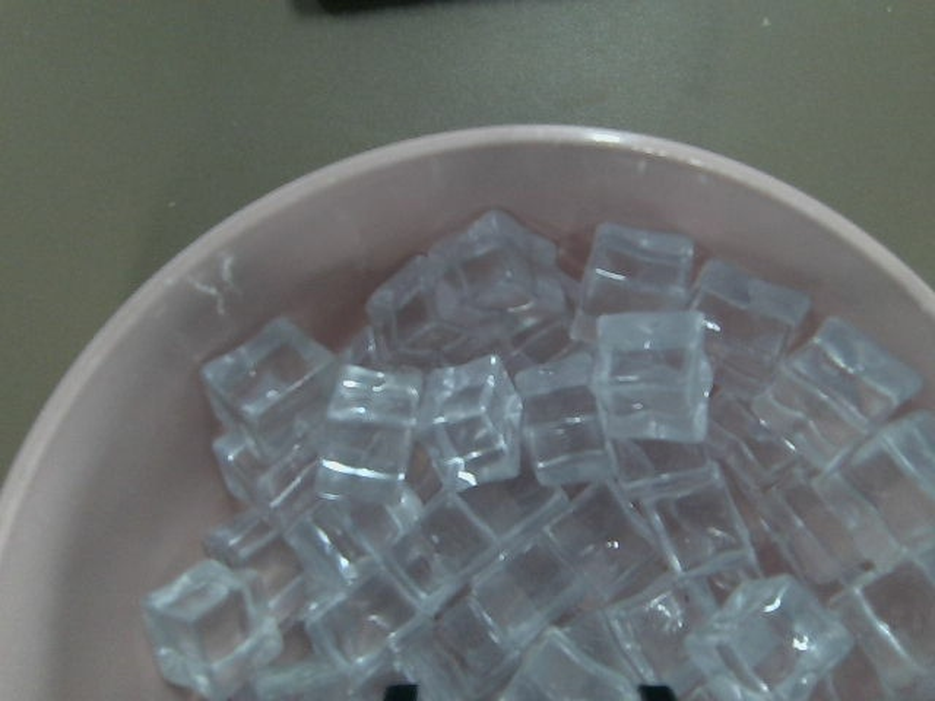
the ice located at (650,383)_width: 1.0 inches
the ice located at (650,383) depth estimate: 5.9 inches
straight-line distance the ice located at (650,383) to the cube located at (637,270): 1.0 inches
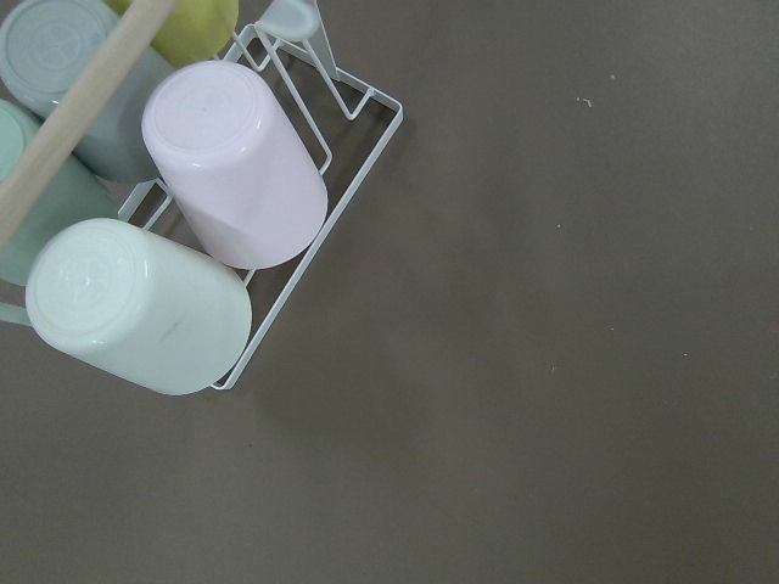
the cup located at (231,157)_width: 2.4 inches
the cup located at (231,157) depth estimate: 9.2 inches
